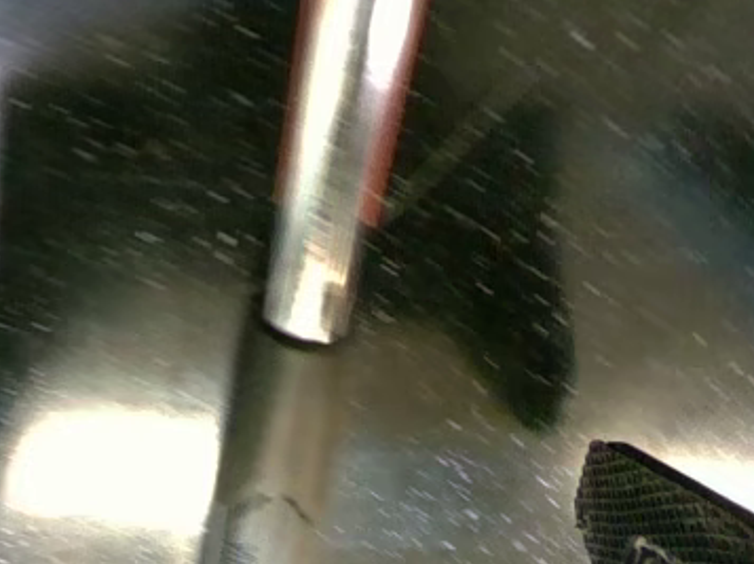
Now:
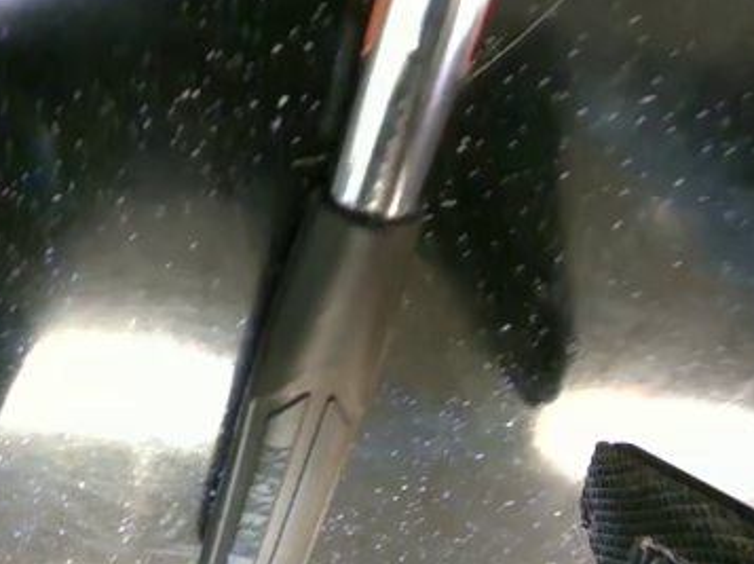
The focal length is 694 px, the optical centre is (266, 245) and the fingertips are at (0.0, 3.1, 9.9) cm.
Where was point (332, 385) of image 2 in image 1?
[288, 488]
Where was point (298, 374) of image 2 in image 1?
[258, 478]
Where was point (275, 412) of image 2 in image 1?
[240, 515]
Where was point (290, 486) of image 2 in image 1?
out of view
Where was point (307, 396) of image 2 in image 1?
[267, 499]
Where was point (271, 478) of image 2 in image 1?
out of view
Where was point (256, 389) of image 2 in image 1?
[224, 492]
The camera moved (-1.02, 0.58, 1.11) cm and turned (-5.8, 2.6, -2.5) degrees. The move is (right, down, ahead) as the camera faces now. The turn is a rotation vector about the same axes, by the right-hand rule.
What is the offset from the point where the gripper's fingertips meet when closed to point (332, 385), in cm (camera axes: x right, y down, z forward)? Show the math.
In image 1: (288, 488)
Lens distortion: small
Corrected for the turn = (288, 488) rotated by (5.8, -2.6, 2.5) degrees = (247, 412)
Shift in x = 247 - 332 = -85 px
Pixels from centre = 247 - 266 = -19 px
Depth = (focal length × move right - pixels from centre × move ahead) / shift = (694 × (-1.02) - (-19) × 1.11) / (-85) = (-707.88 - (-21.09)) / (-85) = -686.79 / (-85) = 8.1 cm
Right of the camera = (x - centre x) × depth / focal length = (332 - 266) × 8.1 / 694 = 0.8 cm
Down from the camera = (y - centre y) × depth / focal length = (385 - 245) × 8.1 / 694 = 1.6 cm
From the fingertips = (right, down, depth) - fingertips = (0.8, 1.6, 8.1) - (0.0, 3.1, 9.9) = (0.8, -1.5, -1.8) cm
If I closed now, would that point be between the fingertips? no
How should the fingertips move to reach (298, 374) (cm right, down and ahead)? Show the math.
In image 1: (258, 478)
Lens distortion: small
Corrected for the turn = (258, 478) rotated by (5.8, -2.6, 2.5) degrees = (219, 401)
Shift in x = 219 - 298 = -79 px
Pixels from centre = 219 - 266 = -47 px
Depth = (focal length × move right - pixels from centre × move ahead) / shift = (694 × (-1.02) - (-47) × 1.11) / (-79) = (-707.88 - (-52.17)) / (-79) = -655.71 / (-79) = 8.3 cm
Right of the camera = (x - centre x) × depth / focal length = (298 - 266) × 8.3 / 694 = 0.4 cm
Down from the camera = (y - centre y) × depth / focal length = (374 - 245) × 8.3 / 694 = 1.5 cm
From the fingertips = (right, down, depth) - fingertips = (0.4, 1.5, 8.3) - (0.0, 3.1, 9.9) = (0.4, -1.6, -1.6) cm
If I closed now, would that point be between the fingertips? no
